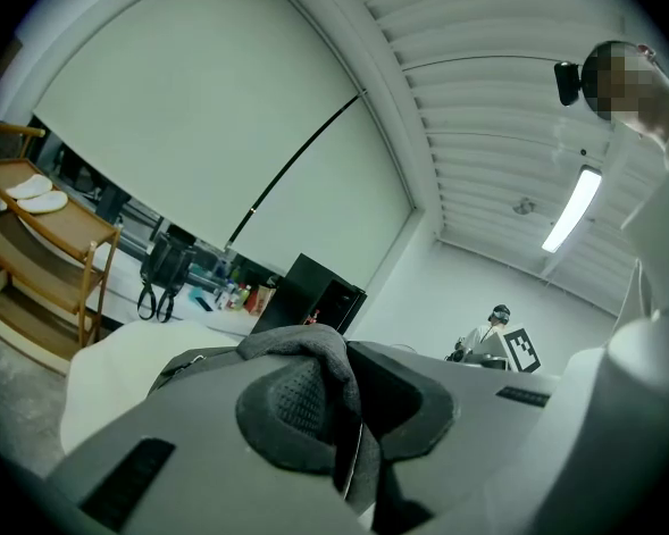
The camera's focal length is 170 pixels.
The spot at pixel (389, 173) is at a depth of 1.78 meters.
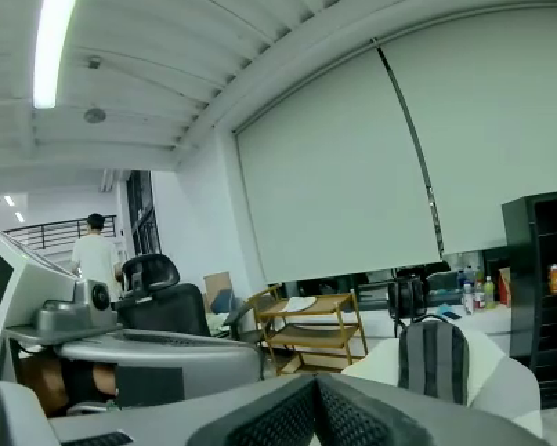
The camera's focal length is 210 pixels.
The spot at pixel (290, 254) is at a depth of 1.97 meters.
